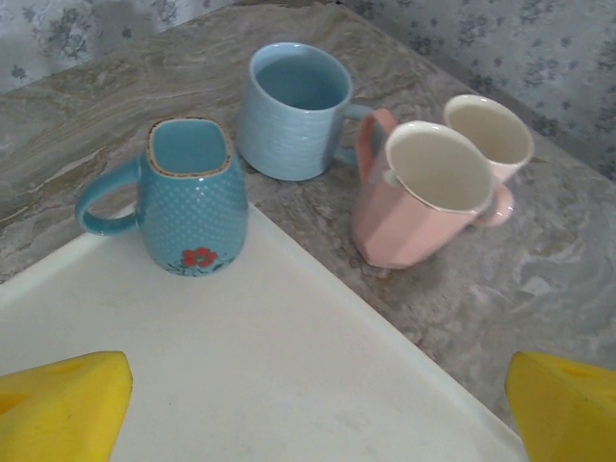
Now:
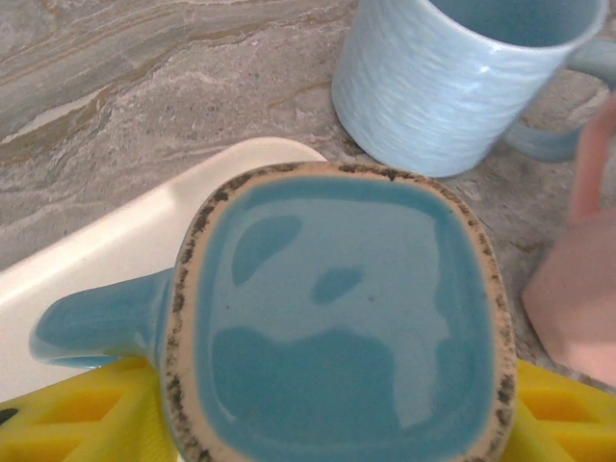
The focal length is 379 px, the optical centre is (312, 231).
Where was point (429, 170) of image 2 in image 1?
[295, 176]
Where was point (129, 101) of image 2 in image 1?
[117, 155]
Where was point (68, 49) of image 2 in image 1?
[76, 129]
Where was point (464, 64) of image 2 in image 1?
[289, 119]
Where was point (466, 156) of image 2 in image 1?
[311, 166]
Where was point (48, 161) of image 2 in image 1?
[73, 190]
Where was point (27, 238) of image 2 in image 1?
[67, 230]
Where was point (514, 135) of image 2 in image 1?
[338, 154]
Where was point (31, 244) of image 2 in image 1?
[70, 233]
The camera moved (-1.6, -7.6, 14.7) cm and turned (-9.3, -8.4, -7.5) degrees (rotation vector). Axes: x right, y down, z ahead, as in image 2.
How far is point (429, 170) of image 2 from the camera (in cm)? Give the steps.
Same point in image 1: (295, 176)
Lens distortion: small
With the camera's turn undone = (295, 176) rotated by (9.3, 8.4, 7.5) degrees = (363, 113)
Parallax in x = 363 - 429 = -66 px
Pixels from centre = 363 - 312 = 51 px
Depth = (focal length * move right - pixels from centre * move ahead) / parallax = (379 * (-1.6) - 51 * 14.7) / (-66) = (-606.4 - 749.7) / (-66) = -1356.1 / (-66) = 20.5 cm
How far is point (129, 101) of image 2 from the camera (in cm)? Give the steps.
Same point in image 1: (117, 155)
Lens distortion: small
With the camera's turn undone = (117, 155) rotated by (9.3, 8.4, 7.5) degrees = (190, 74)
Parallax in x = 190 - 129 = 61 px
Pixels from centre = 190 - 312 = -122 px
Depth = (focal length * move right - pixels from centre * move ahead) / parallax = (379 * (-1.6) - (-122) * 14.7) / 61 = (-606.4 - (-1793.4)) / 61 = 1187 / 61 = 19.5 cm
